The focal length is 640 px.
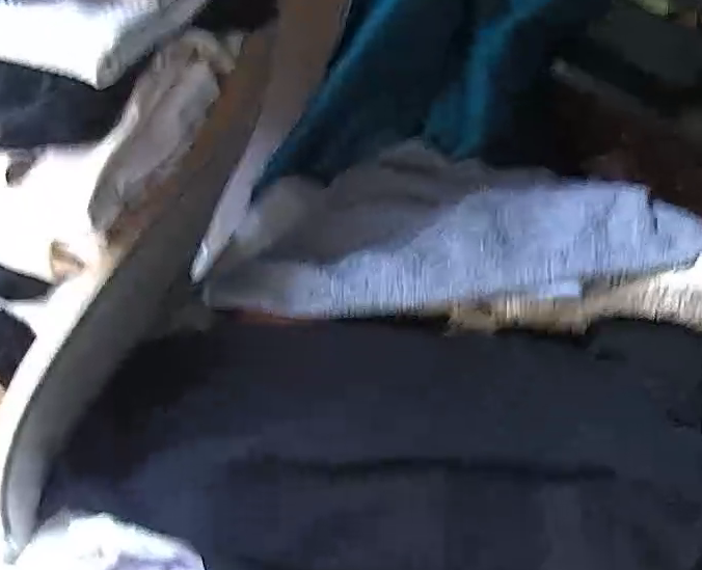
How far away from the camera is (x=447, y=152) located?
0.544m

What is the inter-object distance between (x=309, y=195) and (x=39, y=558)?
13.78 inches

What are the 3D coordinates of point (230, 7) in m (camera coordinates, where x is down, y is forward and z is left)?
(-0.206, 0.433, 0.094)

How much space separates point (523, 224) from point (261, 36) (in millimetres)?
246

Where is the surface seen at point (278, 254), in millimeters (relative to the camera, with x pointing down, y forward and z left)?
(-25, 493, 56)

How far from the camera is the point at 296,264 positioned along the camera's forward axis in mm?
479

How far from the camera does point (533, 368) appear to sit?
1.353ft

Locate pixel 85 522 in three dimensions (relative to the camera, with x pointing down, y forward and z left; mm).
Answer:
(142, 378, 181)

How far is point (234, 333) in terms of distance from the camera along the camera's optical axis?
464 millimetres

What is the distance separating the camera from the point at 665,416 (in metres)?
0.362

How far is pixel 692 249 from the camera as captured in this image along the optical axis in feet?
1.299

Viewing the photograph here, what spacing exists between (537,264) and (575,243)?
3.1 centimetres

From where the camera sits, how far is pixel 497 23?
0.448 meters

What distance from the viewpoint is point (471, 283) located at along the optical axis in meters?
0.425

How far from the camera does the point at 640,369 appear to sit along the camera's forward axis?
38.7 cm

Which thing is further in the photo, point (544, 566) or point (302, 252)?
point (302, 252)

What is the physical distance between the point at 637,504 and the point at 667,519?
23mm

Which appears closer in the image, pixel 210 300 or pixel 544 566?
pixel 544 566

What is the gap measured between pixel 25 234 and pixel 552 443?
0.365 metres

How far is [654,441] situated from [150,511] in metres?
0.326
